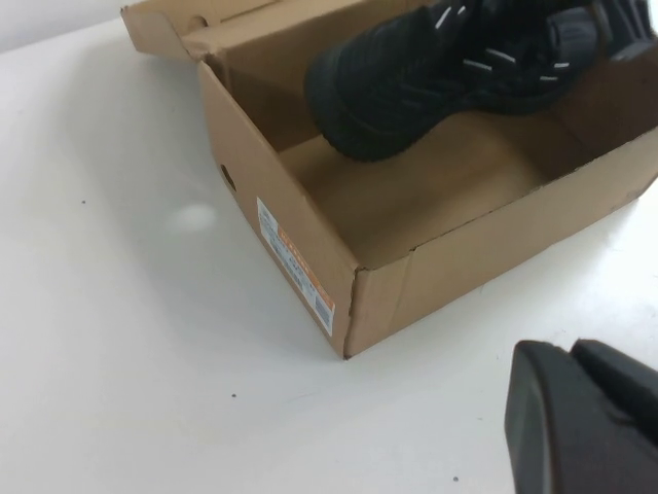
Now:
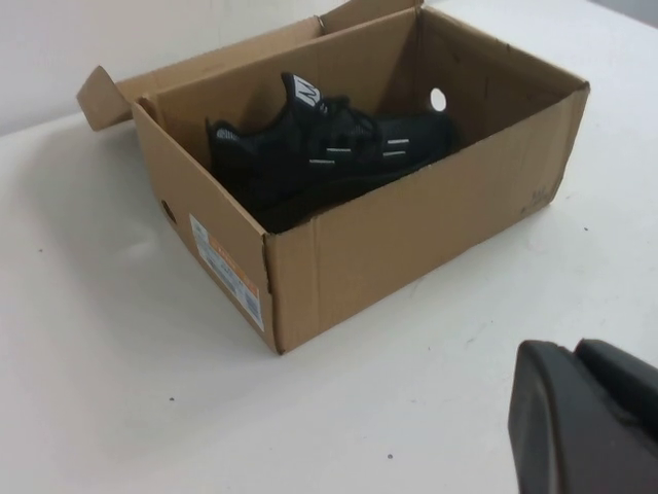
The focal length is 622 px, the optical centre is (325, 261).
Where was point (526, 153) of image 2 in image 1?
[637, 163]
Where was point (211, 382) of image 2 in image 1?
[274, 382]
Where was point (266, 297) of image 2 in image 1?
[344, 318]
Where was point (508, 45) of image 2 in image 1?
hidden
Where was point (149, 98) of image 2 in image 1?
[217, 53]
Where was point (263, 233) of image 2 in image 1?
[356, 267]
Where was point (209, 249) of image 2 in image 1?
[276, 237]
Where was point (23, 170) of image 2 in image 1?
[59, 95]
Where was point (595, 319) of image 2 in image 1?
out of view
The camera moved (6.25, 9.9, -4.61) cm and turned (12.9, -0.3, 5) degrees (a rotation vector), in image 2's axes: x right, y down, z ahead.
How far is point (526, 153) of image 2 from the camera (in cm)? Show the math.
In image 1: (637, 163)
Lens distortion: small
With the camera's turn undone = (637, 163) rotated by (-12.9, 0.3, -5) degrees = (633, 277)
Parallax in y = 277 - 153 = 124 px
Pixels from centre = 277 - 261 = 16 px
Depth = (focal length * move down - pixels from centre * move ahead) / parallax = (622 * 9.9 - 16 * (-4.61)) / 124 = (6157.8 - (-73.76)) / 124 = 6231.56 / 124 = 50.3 cm
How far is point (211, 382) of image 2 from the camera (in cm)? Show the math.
In image 1: (274, 382)
Lens distortion: small
With the camera's turn undone = (274, 382) rotated by (-12.9, 0.3, -5) degrees = (292, 541)
Parallax in y = 541 - 382 = 159 px
Pixels from centre = 541 - 261 = 280 px
Depth = (focal length * move down - pixels from centre * move ahead) / parallax = (622 * 9.9 - 280 * (-4.61)) / 159 = (6157.8 - (-1290.8)) / 159 = 7448.6 / 159 = 46.8 cm
